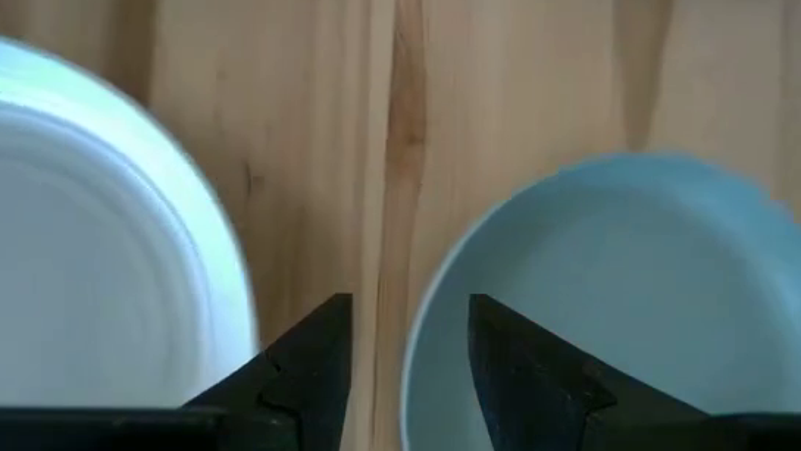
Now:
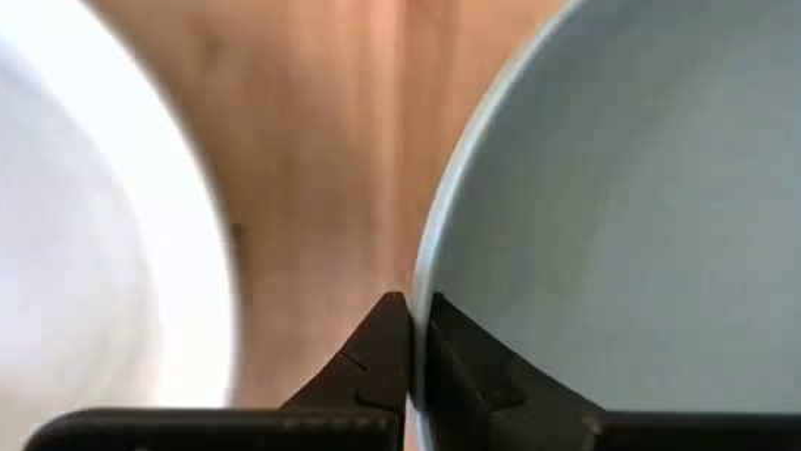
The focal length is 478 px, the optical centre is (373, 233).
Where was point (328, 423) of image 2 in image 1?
on the gripper
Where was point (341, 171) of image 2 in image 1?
[339, 274]
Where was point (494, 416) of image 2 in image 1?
on the gripper
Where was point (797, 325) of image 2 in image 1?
hidden
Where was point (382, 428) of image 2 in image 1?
on the gripper
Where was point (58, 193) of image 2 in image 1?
[116, 279]
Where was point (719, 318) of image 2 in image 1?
hidden
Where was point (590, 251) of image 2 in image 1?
hidden
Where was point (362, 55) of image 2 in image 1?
[359, 193]
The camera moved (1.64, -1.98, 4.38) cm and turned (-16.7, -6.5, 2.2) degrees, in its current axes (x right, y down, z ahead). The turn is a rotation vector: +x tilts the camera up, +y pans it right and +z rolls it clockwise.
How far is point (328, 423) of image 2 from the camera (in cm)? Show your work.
In image 1: it moves with the camera, so can't triangulate
Depth by eye ≈ 3.5 cm
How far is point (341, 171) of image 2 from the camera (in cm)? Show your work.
In image 1: (339, 274)
Lens distortion: small
Without the rotation = (339, 274) rotated by (16.7, 6.5, -2.2) degrees = (392, 133)
Parallax in x = 392 − 341 = 51 px
Pixels from centre = 392 − 373 = 19 px
Depth = (focal length × move right − pixels from centre × move ahead) ÷ parallax = (478 × 1.64 − 19 × 4.38) ÷ 51 = (783.92 − 83.22) ÷ 51 = 700.7 ÷ 51 = 13.7 cm
